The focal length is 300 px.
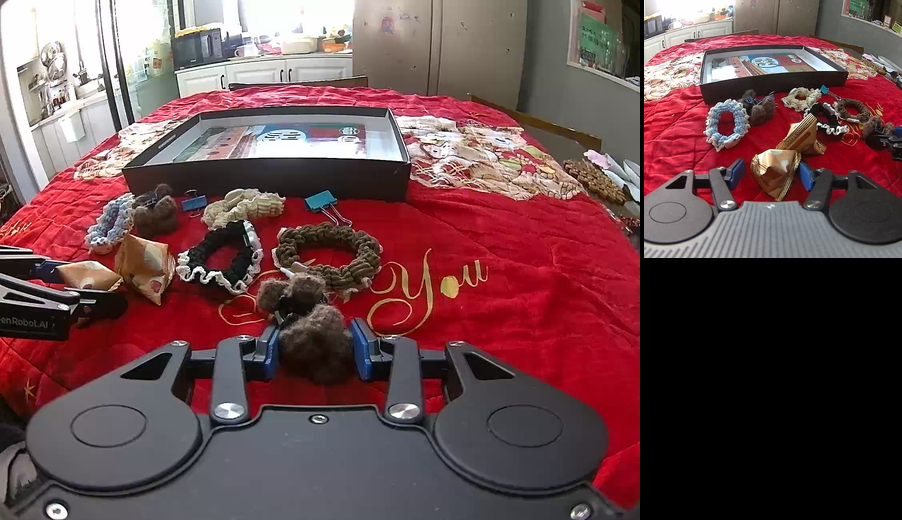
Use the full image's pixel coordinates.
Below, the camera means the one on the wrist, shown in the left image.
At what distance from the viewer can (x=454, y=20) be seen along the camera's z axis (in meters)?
1.016

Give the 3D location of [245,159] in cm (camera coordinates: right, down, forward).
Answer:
(-6.9, -8.9, 26.9)

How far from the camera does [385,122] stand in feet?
1.368

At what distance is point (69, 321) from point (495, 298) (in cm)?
27.5

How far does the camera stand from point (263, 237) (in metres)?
0.242

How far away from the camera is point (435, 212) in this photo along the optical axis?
10.36 inches

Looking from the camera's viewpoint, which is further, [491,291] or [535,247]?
[535,247]

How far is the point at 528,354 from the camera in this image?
14.7cm

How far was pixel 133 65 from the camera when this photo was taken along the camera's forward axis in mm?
1524

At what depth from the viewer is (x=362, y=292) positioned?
193 mm

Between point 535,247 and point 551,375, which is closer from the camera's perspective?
point 551,375

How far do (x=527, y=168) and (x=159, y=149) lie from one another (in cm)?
53.5

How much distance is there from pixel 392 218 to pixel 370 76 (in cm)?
139.8

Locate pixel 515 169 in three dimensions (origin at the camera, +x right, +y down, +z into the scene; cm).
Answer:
(28.3, -11.8, 34.7)

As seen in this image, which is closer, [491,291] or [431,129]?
[491,291]

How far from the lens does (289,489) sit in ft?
0.118

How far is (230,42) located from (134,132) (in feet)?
5.757
